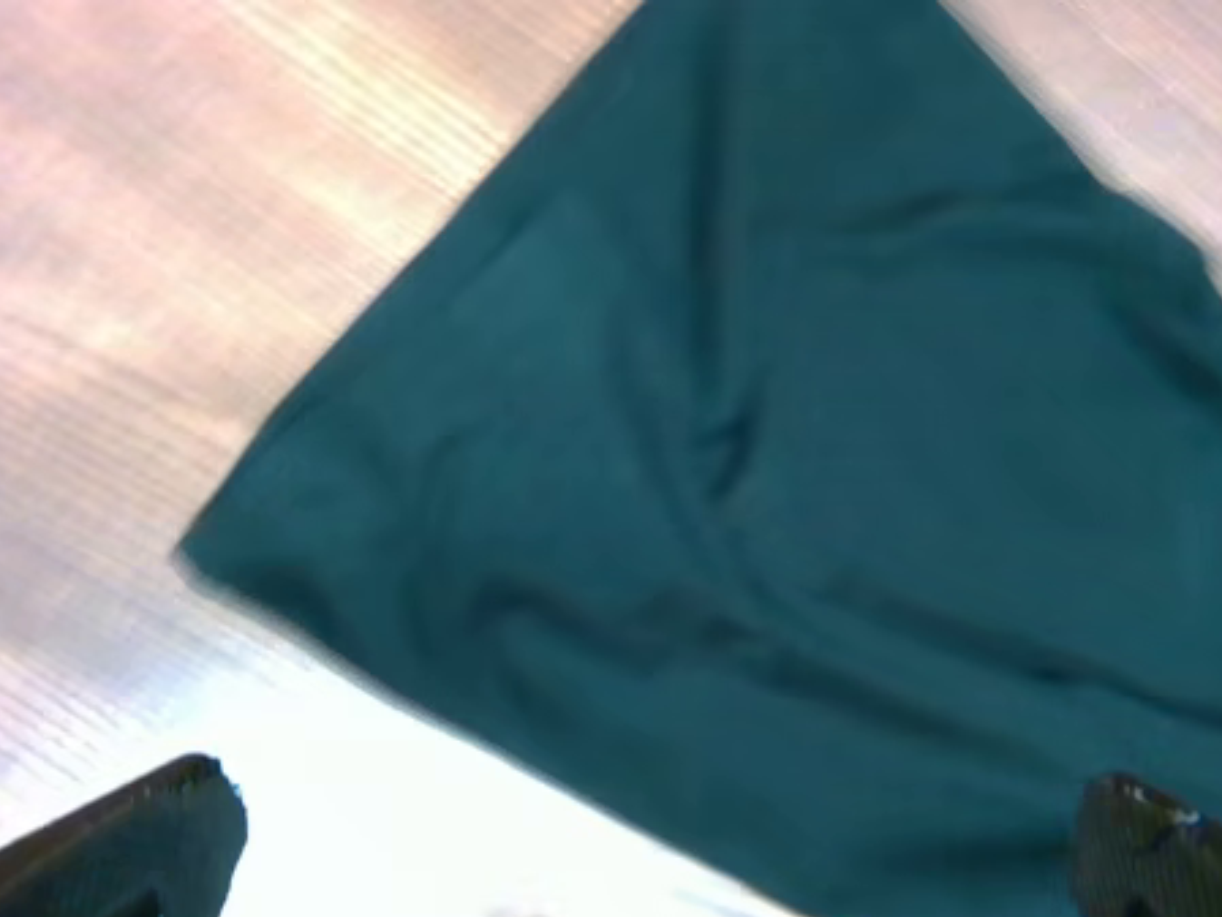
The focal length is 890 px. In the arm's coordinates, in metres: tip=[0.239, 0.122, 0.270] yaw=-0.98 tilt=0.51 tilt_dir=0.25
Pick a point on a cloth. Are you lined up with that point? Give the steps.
Cloth: pixel (801, 480)
Spot straight below the gripper: (528, 588)
Offset right in the picture ≈ 0.118 m
Offset up in the picture ≈ 0.047 m
Picture right, in the arm's axes = (cos(yaw), sin(yaw)) = (cos(-0.98), sin(-0.98)) = (0.557, -0.830)
Picture up, in the arm's axes = (-sin(yaw), cos(yaw)) = (0.830, 0.557)
Move = offset right · picture right + offset up · picture up = 0.118 · (0.557, -0.830) + 0.047 · (0.830, 0.557) = (0.105, -0.072) m
Goal = tip + move = (0.239, 0.122) + (0.105, -0.072) = (0.344, 0.050) m
Distance to move = √(0.105² + (-0.072)²) = 0.127 m
Lined up (within 0.02 m)? 0.127 ≥ 0.02, so no
